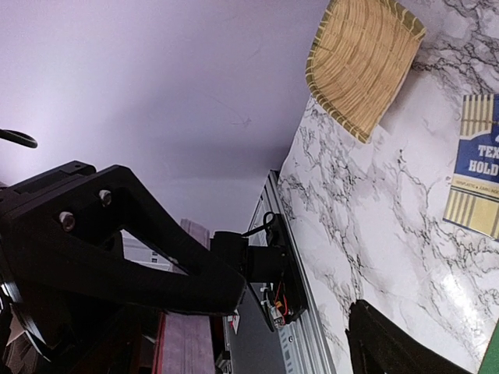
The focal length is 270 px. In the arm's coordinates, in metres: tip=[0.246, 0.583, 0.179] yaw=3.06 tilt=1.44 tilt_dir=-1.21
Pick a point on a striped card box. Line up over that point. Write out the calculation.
Striped card box: at (472, 208)
Where the gripper would land: (246, 321)
Offset right in the image ≈ 0.037 m
Offset up in the image ≈ 0.048 m
Image right, in the arm's axes = (cos(yaw), sin(yaw)) = (cos(3.06), sin(3.06)) = (-0.997, 0.082)
Image up, in the arm's axes = (-sin(yaw), cos(yaw)) = (-0.082, -0.997)
Move = offset right * image right + offset up * image up = 0.037 * (-0.997, 0.082) + 0.048 * (-0.082, -0.997) = (-0.041, -0.045) m
New position = tip + move = (0.246, 0.583) + (-0.041, -0.045) = (0.205, 0.538) m
Distance to move = sqrt((-0.041)^2 + (-0.045)^2) = 0.061 m
Lined up already (within 0.02 m)? 0.061 >= 0.02, so no
